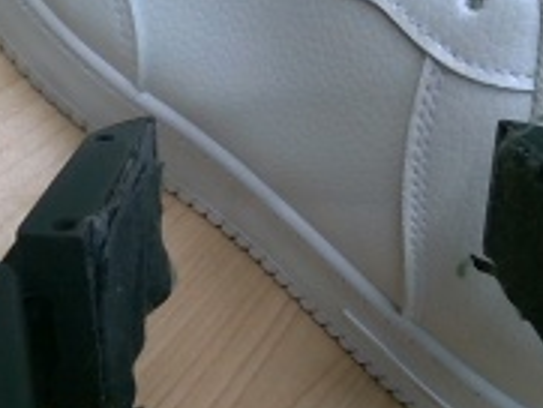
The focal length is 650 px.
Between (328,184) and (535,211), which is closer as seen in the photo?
(535,211)

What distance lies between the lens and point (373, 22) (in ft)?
0.403

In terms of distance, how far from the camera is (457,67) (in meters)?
0.118

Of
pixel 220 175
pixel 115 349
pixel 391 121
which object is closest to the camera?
pixel 115 349

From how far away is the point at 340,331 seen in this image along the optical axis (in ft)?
0.595

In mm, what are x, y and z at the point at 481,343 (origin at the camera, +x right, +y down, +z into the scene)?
(47, 31, 148)

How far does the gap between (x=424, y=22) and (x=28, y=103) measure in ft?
0.362

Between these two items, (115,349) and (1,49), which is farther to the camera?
(1,49)

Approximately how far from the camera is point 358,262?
6.05 inches

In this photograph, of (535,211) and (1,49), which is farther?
(1,49)

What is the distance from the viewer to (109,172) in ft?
0.278

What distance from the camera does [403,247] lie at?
0.141 metres

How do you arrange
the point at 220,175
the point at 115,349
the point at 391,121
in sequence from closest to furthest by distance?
the point at 115,349
the point at 391,121
the point at 220,175

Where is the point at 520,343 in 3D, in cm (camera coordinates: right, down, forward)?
(5.1, 2.8, 13.5)

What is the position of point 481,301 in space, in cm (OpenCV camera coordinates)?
(4.1, 1.9, 13.0)

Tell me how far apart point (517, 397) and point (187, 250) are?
3.55 inches

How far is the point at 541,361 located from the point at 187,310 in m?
0.086

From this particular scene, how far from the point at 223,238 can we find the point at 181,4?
0.227ft

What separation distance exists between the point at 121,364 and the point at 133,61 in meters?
0.087

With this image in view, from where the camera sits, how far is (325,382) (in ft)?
0.601

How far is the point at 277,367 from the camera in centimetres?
17.9

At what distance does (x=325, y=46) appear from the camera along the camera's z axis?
130 millimetres
